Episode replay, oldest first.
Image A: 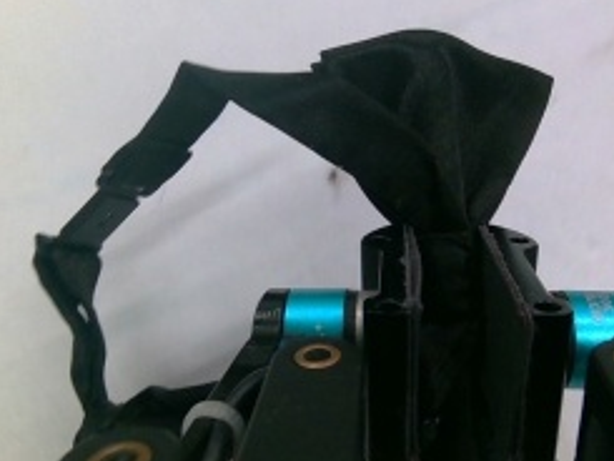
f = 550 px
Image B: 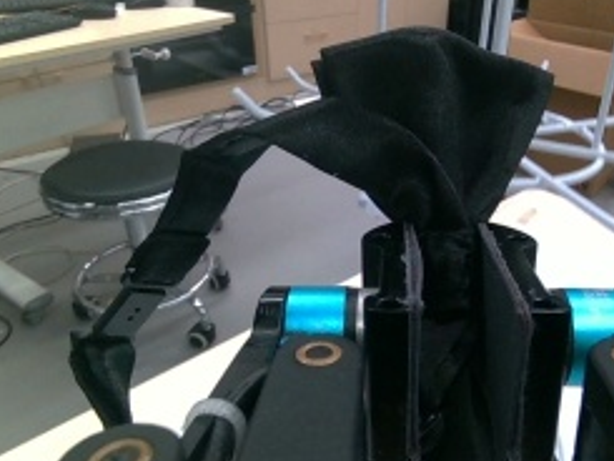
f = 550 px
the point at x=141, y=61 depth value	97.2 inches
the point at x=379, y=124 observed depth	3.9 inches
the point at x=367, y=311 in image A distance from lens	3.1 inches
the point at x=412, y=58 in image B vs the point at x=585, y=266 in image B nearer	the point at x=412, y=58 in image B
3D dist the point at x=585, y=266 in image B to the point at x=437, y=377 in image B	17.9 inches
